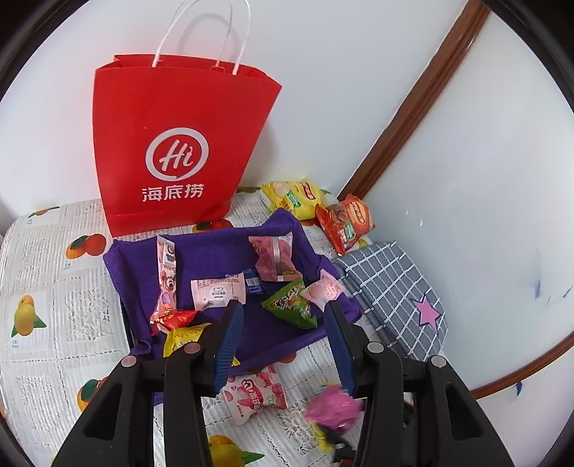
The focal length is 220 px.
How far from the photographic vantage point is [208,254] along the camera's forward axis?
1.122ft

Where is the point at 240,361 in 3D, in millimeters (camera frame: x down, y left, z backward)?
(132, 50, -234)

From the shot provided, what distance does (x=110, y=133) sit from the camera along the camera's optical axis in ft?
0.53

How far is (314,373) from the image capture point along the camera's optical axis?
290 mm

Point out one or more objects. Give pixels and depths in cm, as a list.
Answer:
- purple tray (212, 252): 34.6 cm

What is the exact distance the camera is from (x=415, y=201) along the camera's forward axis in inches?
22.41

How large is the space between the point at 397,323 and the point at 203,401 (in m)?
0.36

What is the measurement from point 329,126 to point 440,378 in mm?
540

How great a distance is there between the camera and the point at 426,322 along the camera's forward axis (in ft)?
1.36

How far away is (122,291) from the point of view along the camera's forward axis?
0.22 metres

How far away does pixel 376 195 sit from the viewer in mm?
681

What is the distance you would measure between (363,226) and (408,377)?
509 millimetres

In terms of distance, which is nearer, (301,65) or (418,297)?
(301,65)

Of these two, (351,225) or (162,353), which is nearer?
(162,353)

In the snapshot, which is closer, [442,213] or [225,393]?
[225,393]

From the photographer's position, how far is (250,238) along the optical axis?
38.2 cm

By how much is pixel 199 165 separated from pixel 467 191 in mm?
632

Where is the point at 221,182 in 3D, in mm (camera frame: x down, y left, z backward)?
(-103, 95, -319)
